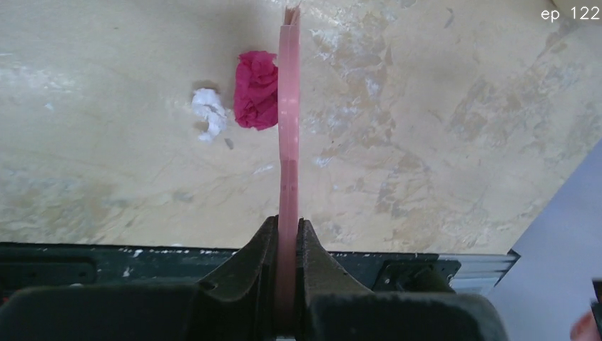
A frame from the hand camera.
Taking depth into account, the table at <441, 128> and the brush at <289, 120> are 32.8 centimeters apart.
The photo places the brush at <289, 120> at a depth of 14.3 centimeters.
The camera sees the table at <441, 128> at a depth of 40.7 centimeters.
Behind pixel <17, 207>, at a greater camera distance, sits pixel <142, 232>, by 5.6 centimeters.
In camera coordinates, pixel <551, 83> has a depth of 43.7 centimeters.
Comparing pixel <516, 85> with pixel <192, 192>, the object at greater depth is pixel <516, 85>.
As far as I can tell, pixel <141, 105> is 26.9 centimeters from the camera.
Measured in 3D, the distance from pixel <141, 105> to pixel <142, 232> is 14.3 centimeters.
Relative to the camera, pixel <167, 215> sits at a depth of 33.4 centimeters.
